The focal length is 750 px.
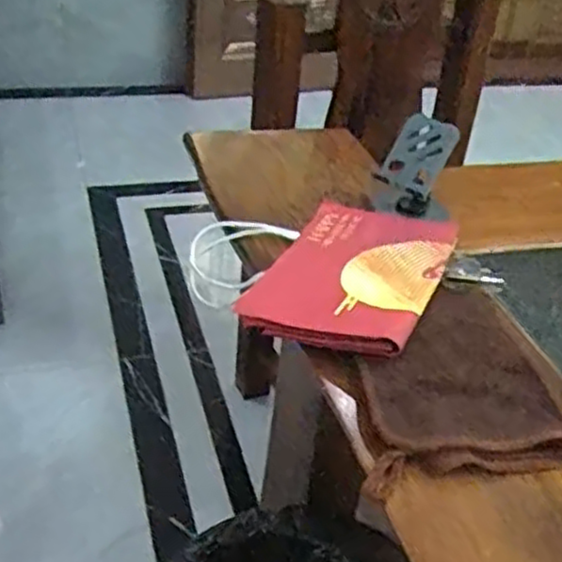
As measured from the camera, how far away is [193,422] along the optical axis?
1.493 meters

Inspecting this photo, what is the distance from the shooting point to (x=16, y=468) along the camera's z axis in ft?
4.259

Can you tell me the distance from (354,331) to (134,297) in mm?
1167

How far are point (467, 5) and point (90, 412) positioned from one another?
1.004 meters

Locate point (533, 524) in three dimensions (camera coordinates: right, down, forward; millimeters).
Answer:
(165, 159, 496)

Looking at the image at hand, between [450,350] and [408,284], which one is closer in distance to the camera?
[450,350]

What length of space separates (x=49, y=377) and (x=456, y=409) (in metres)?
1.118

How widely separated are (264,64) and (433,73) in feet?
1.058

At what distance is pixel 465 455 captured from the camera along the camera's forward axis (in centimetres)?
52.7

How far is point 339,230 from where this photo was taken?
0.742m

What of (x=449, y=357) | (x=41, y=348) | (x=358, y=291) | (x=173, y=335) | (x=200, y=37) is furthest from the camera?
(x=200, y=37)

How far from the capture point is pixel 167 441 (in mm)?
1418

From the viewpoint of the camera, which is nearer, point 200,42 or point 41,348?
point 41,348

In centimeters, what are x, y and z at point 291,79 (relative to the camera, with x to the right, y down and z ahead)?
(1.6, -32.1, 120.5)

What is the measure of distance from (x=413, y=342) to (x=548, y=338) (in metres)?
0.149

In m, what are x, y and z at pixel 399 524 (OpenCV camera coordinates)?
(0.075, 0.155, 0.480)

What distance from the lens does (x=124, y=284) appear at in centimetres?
170.7

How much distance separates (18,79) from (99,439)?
1.746 meters

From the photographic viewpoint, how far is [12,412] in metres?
1.420

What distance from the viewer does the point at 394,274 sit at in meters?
0.668

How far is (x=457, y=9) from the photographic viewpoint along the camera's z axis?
131.7cm

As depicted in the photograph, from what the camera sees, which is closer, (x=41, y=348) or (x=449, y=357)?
(x=449, y=357)

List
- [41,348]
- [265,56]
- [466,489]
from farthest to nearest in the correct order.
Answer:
[41,348], [265,56], [466,489]
